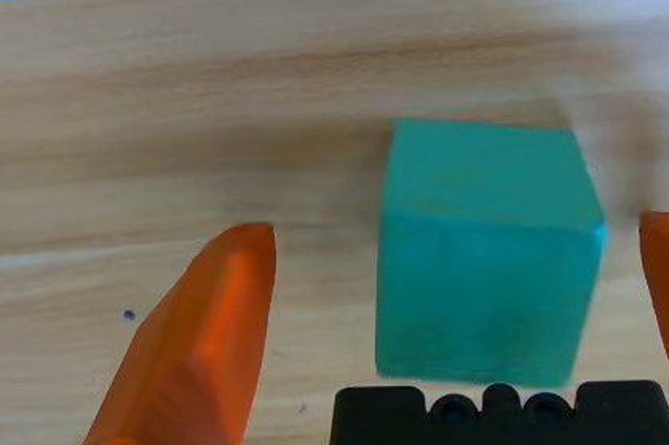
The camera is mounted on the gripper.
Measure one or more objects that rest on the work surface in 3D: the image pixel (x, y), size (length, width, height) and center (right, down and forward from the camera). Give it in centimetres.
green cube: [492, 236]; [3.8, 3.8, 4.1]; [3.0, 0.4, 13.0] cm

